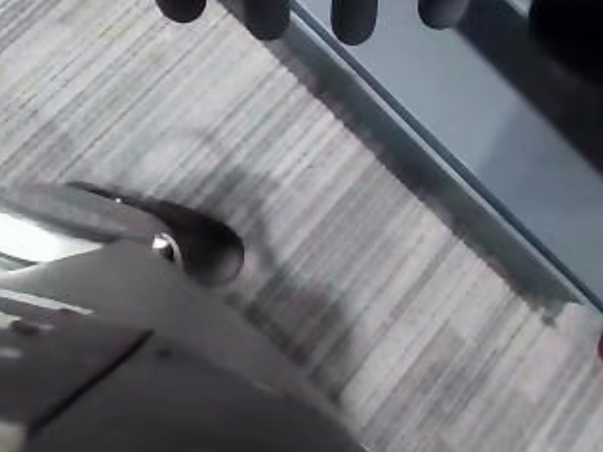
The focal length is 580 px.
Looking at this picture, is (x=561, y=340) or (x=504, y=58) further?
(x=561, y=340)

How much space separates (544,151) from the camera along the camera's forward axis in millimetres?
526

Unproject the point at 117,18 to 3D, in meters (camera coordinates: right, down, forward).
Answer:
(-0.180, -0.204, 0.557)

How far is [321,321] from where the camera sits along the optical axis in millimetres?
608

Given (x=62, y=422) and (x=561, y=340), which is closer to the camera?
(x=62, y=422)

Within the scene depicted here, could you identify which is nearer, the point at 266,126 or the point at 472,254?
the point at 266,126

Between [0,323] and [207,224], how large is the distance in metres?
0.415

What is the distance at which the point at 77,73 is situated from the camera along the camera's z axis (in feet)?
1.808

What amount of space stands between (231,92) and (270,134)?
0.189 ft

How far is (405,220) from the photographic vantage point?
62.6 centimetres

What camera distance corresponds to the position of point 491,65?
0.526 metres

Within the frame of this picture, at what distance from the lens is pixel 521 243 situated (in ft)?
1.686

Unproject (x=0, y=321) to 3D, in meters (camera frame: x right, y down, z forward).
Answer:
(-0.081, 0.025, 0.164)

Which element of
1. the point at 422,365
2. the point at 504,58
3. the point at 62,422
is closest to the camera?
the point at 62,422

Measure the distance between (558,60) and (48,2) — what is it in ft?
1.884

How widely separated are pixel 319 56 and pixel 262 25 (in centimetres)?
36.0

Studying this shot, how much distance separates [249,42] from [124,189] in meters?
0.194

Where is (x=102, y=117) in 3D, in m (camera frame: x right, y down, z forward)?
(-0.191, -0.106, 0.557)

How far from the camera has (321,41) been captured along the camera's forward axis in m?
0.482

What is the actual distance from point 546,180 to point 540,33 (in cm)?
48.7

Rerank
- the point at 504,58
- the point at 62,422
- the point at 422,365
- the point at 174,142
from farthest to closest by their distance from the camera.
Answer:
the point at 422,365 > the point at 174,142 > the point at 504,58 > the point at 62,422

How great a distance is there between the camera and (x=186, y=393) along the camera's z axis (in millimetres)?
148

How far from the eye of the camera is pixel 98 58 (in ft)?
1.820
